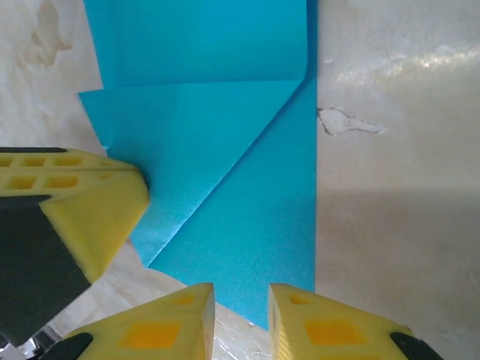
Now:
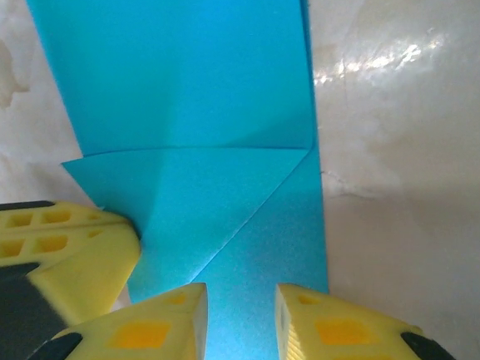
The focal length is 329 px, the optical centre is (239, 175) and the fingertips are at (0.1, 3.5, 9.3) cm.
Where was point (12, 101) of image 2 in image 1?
[55, 59]
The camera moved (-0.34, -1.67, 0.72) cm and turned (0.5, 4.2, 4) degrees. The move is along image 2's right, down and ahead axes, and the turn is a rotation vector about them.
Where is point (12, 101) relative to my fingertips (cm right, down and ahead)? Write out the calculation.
Match in image 1: (55, 59)
Lens distortion: small
Corrected for the turn = (55, 59) rotated by (-0.5, -4.2, -4) degrees = (14, 71)
Disparity in y = 71 - 101 = -30 px
Pixels from centre = 71 - 175 = -104 px
Depth = (focal length * move down - pixels from centre * move ahead) / disparity = (329 * (-1.67) - (-104) * 0.72) / (-30) = (-549.43 - (-74.88)) / (-30) = -474.55 / (-30) = 15.8 cm
Right of the camera ≈ -11.1 cm
Down from the camera ≈ -3.6 cm
Offset = (right, down, depth) - fingertips = (-11.1, -3.6, 15.8) - (0.1, 3.5, 9.3) = (-11.2, -7.1, 6.5) cm
Between the fingers? no
